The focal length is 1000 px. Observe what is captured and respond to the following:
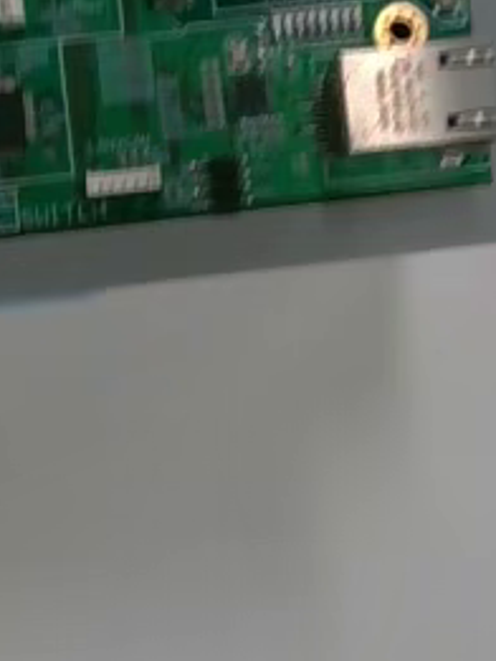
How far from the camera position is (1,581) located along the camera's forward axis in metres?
0.299

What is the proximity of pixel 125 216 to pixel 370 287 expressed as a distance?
0.148 meters

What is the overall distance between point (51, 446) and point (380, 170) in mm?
166

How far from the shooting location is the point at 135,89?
0.549 feet

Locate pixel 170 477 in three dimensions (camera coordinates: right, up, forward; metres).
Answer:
(-0.023, -0.043, 0.301)

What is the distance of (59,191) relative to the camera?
0.549 ft

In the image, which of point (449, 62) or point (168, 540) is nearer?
point (449, 62)

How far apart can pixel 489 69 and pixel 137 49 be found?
5.9 cm

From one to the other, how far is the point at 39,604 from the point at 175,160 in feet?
0.583

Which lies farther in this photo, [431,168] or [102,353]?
[102,353]

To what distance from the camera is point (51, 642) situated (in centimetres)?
30.0

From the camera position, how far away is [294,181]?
170 mm

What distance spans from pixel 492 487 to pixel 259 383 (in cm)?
7.6

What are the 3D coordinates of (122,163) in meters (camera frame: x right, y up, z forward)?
(-0.021, 0.029, 0.168)

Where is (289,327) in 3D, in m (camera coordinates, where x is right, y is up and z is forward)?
(0.012, 0.001, 0.303)

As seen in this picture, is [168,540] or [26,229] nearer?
[26,229]

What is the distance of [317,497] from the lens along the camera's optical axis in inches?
11.92

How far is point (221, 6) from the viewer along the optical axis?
167mm

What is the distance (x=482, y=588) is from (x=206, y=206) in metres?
0.183

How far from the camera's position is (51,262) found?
0.168 m

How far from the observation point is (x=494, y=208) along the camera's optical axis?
0.172 m
